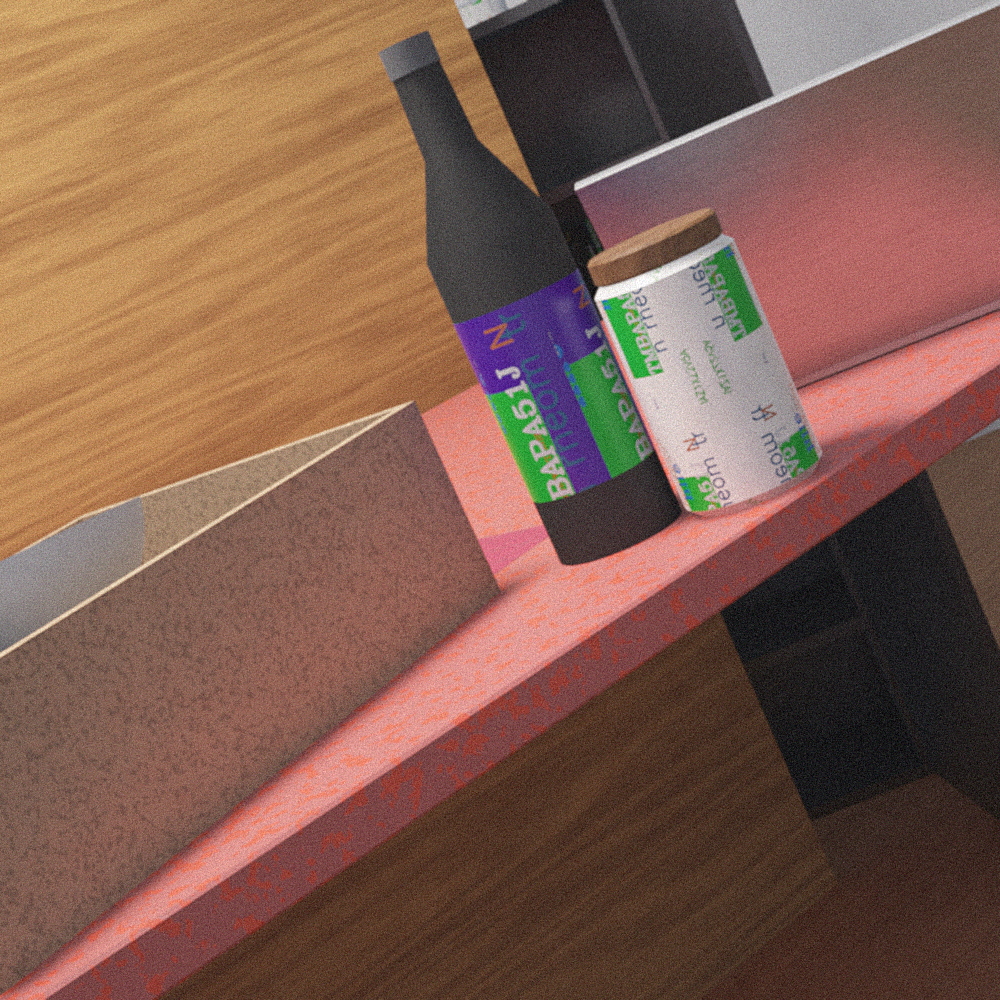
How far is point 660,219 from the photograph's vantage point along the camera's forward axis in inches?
47.85

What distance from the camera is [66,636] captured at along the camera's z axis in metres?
0.857

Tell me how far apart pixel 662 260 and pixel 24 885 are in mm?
449

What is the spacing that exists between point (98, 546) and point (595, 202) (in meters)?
0.413

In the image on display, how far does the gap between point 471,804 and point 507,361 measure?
104.6 centimetres

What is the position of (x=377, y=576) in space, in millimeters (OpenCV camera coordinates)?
(-65, 41, 1020)

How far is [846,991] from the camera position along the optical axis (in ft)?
6.673

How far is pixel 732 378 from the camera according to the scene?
3.327 ft

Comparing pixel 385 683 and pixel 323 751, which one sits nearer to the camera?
pixel 323 751

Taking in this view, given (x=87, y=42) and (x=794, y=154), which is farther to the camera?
(x=87, y=42)

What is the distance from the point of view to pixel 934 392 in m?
1.104

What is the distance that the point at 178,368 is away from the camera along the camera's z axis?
6.146 ft

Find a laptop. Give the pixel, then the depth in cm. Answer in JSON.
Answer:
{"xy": [846, 197], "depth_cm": 120.4}

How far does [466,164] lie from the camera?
104.0cm

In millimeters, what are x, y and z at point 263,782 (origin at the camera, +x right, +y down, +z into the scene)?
(-114, 136, 927)

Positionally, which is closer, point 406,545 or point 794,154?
point 406,545

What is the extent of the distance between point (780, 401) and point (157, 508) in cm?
41.2

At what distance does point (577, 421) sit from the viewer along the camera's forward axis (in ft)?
3.439
